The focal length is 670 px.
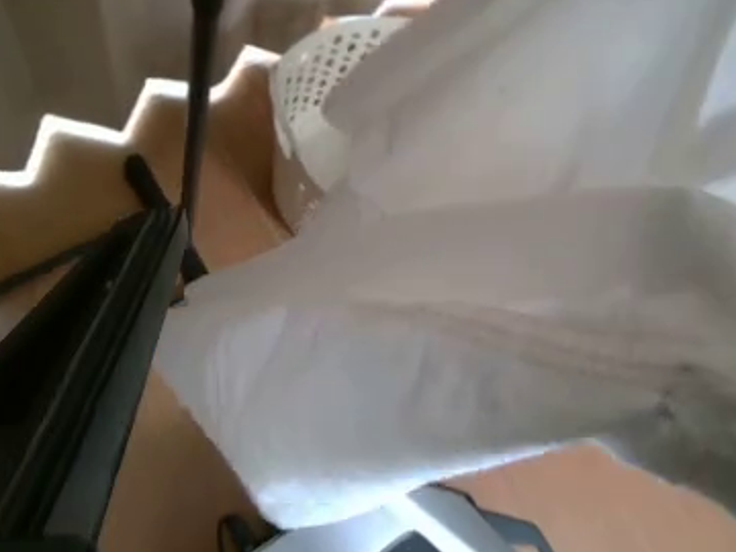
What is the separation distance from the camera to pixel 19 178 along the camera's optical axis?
1.207 metres

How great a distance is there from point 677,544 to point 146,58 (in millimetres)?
1389

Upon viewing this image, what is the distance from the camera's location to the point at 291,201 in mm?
1157

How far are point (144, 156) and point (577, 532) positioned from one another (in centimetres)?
110.1

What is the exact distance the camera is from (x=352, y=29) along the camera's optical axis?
1121mm

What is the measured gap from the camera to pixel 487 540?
0.985m

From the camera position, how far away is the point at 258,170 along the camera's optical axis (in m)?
1.345

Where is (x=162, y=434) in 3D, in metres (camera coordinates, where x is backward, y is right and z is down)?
(-1.164, -0.352, 0.270)

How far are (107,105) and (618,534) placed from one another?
123.7 cm

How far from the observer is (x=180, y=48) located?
1187 millimetres

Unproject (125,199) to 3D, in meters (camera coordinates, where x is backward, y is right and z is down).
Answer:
(-1.247, -0.451, -0.145)

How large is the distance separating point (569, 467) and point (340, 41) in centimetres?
91.8

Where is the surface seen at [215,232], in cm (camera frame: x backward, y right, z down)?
(-128.4, -29.1, -8.6)

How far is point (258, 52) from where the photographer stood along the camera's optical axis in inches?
55.19

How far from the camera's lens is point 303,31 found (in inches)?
54.19

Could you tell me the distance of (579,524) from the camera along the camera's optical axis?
1.301 metres

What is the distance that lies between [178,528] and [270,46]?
0.944 meters
